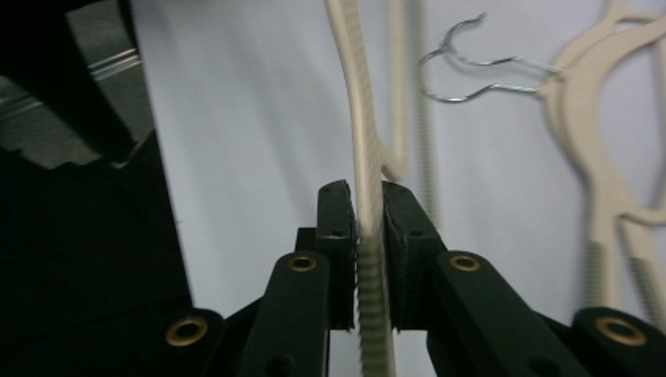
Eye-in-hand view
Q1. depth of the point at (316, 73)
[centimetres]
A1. 25.1 cm

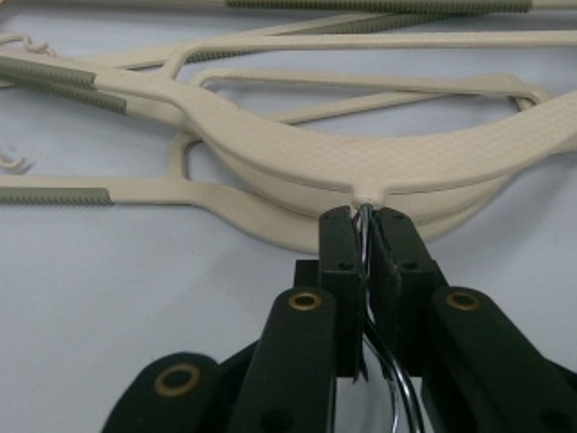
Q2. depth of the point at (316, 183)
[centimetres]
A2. 9.6 cm

